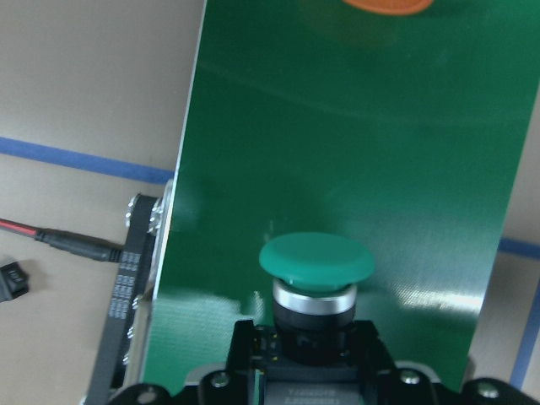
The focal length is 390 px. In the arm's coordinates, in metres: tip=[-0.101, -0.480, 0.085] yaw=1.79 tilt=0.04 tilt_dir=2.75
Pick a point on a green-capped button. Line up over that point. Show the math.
Green-capped button: pixel (314, 261)
Going straight down, the gripper lands at: (302, 344)
Gap right in the image ≈ 0.004 m
Gap up in the image ≈ 0.037 m
Image right, in the arm's axes = (cos(yaw), sin(yaw)) = (cos(1.79), sin(1.79)) = (-0.217, 0.976)
Image up, in the arm's axes = (-sin(yaw), cos(yaw)) = (-0.976, -0.217)
Move = gap right × image right + gap up × image up = 0.004 × (-0.217, 0.976) + 0.037 × (-0.976, -0.217) = (-0.037, -0.004) m
Target = tip + move = (-0.101, -0.480) + (-0.037, -0.004) = (-0.138, -0.484) m
Distance to move = √((-0.037)² + (-0.004)²) = 0.037 m
Already lined up (within 0.02 m)? 0.037 ≥ 0.02, so no
